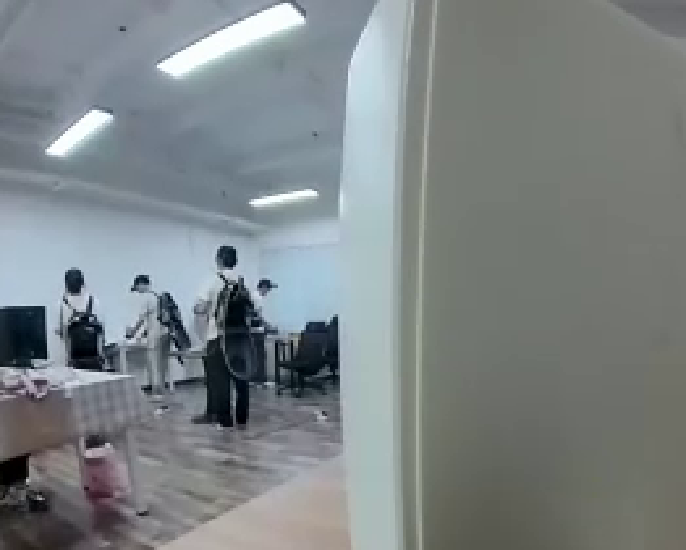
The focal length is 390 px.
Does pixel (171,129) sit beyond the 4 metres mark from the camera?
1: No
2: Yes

2

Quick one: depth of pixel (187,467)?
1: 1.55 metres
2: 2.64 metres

2

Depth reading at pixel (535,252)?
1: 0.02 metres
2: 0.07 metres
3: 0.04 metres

2

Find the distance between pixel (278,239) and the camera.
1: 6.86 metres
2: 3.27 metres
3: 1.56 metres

1

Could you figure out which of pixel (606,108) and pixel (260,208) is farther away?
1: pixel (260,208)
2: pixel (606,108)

1

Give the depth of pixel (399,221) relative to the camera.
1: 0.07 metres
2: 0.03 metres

1

